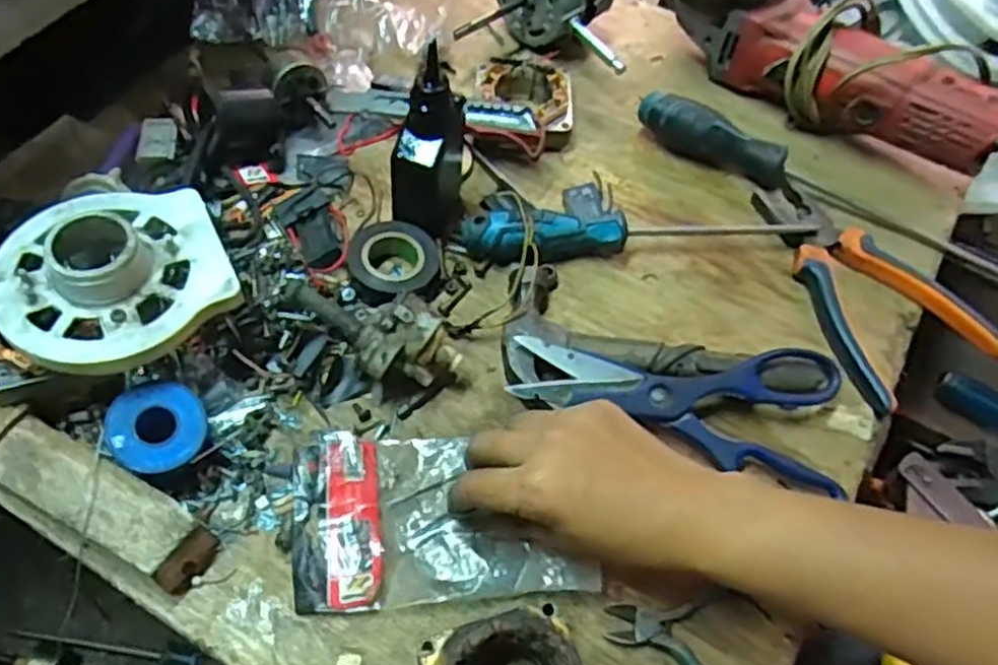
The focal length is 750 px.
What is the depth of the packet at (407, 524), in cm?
43.0
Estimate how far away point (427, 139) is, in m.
0.479
